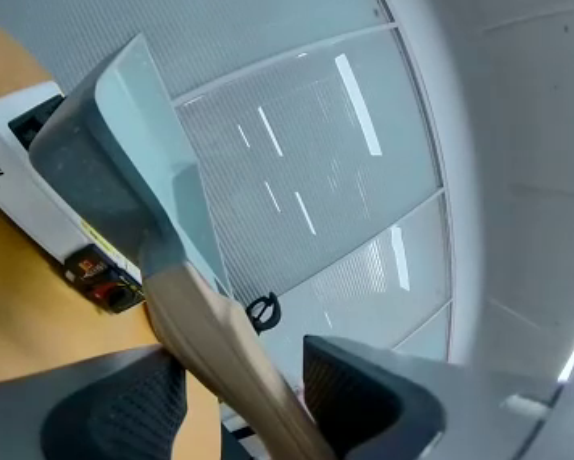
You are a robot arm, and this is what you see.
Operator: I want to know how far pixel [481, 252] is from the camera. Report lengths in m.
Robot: 2.07
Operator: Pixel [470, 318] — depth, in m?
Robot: 2.35
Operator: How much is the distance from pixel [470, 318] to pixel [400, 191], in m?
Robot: 2.03
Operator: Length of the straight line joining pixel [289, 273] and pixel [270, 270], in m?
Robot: 0.11
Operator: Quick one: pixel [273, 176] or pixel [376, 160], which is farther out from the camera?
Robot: pixel [376, 160]
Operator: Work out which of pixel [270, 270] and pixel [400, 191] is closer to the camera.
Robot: pixel [270, 270]
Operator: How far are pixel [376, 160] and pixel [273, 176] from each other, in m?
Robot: 0.62
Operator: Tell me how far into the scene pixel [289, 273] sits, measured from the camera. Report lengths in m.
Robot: 1.30
